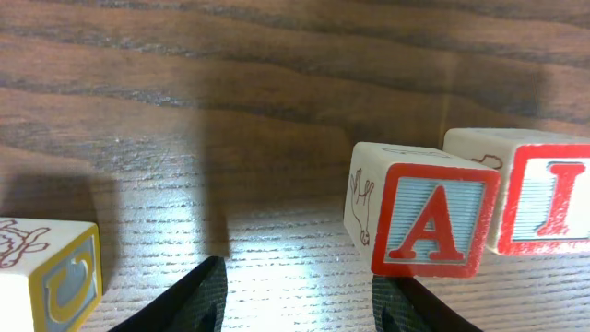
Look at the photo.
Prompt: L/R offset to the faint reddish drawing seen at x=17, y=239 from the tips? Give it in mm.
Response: About 77 mm left, I think.

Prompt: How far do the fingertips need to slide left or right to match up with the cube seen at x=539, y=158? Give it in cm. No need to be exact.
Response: Approximately 6 cm right.

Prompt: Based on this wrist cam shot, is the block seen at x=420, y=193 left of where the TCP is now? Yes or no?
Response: no

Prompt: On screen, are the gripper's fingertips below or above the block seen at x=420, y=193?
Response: In the picture, the gripper's fingertips are below the block seen at x=420, y=193.

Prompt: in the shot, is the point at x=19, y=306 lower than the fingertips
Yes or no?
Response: Yes.

